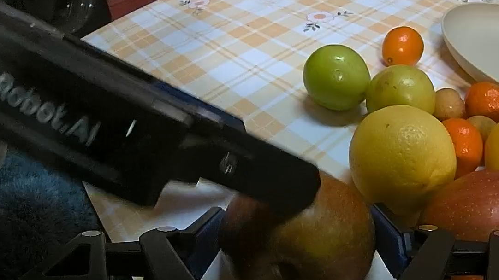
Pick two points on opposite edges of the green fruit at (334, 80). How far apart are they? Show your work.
Real size: about 4.4 cm
Edges: (326, 107), (345, 46)
Size in the image = sqrt((345 - 326)^2 + (107 - 46)^2) = 64 px
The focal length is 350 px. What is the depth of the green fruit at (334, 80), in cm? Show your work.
Depth = focal length * real size / size in the image = 350 * 4.4 / 64 = 24.1 cm
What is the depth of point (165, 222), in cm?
18.8
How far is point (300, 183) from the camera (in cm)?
10.6
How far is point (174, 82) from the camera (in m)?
0.289
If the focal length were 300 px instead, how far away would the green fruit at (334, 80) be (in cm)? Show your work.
Depth = focal length * real size / size in the image = 300 * 4.4 / 64 = 20.6 cm
